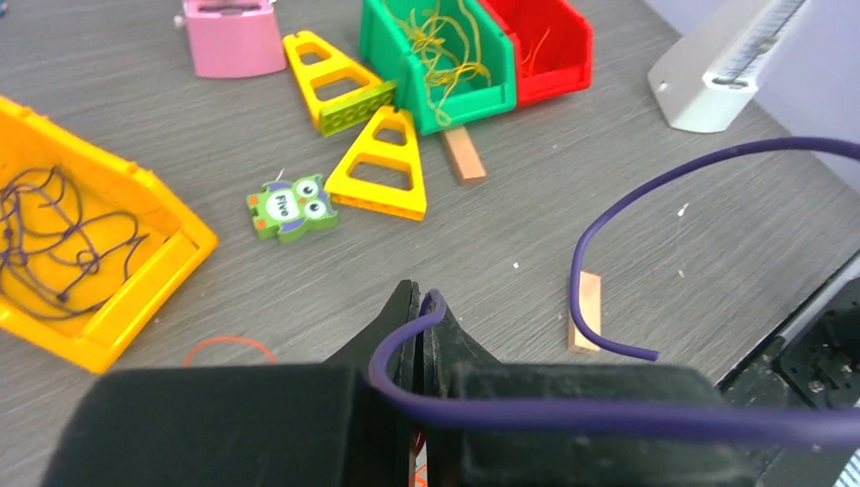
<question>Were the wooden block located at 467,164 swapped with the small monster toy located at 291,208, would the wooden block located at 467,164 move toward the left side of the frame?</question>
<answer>yes</answer>
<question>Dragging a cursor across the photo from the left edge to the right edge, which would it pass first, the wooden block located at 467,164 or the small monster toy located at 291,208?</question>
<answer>the small monster toy</answer>
